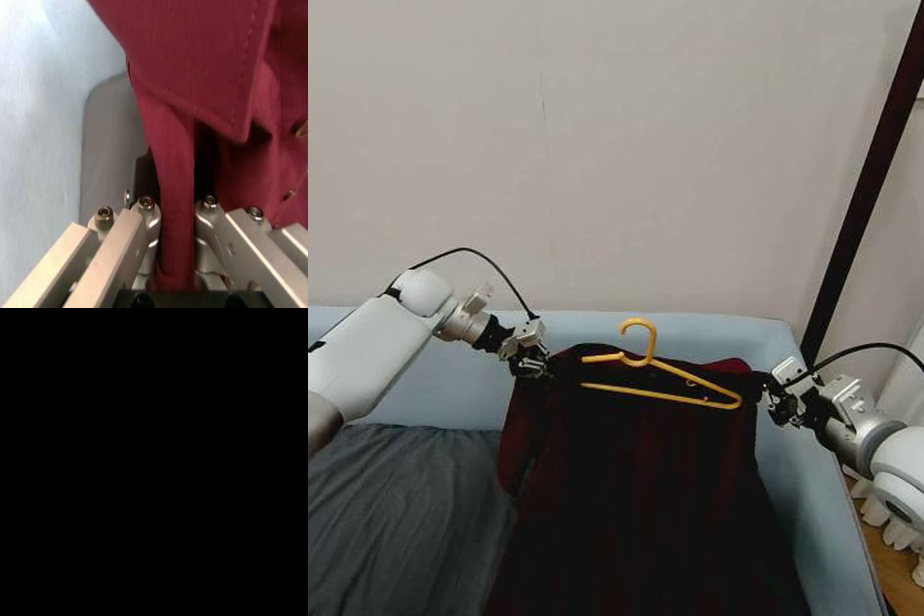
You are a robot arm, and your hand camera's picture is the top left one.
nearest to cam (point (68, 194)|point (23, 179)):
Point (23, 179).
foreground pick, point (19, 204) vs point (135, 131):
Point (19, 204).
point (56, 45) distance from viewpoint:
56.7 cm.
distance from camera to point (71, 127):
61.4 cm.
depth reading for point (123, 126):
65.7 cm.
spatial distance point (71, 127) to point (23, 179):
23.2 cm.
